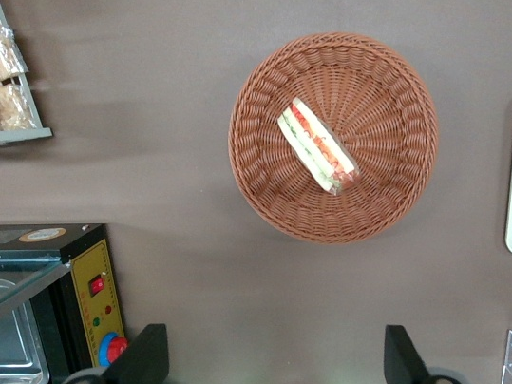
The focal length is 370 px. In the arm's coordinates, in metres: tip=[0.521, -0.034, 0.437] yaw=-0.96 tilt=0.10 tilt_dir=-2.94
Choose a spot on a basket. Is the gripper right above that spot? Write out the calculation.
Basket: pixel (355, 83)
Where the gripper would land: (307, 176)
Gap right in the image ≈ 0.070 m
Gap up in the image ≈ 0.137 m
Image right, in the arm's axes = (cos(yaw), sin(yaw)) = (cos(-0.96), sin(-0.96)) = (0.574, -0.819)
Image up, in the arm's axes = (-sin(yaw), cos(yaw)) = (0.819, 0.574)
Move = gap right × image right + gap up × image up = 0.070 × (0.574, -0.819) + 0.137 × (0.819, 0.574) = (0.152, 0.021) m
Target = tip + move = (0.521, -0.034) + (0.152, 0.021) = (0.673, -0.013) m
Length of the move = √(0.152² + 0.021²) = 0.153 m
Lined up (within 0.02 m)? 0.153 ≥ 0.02, so no
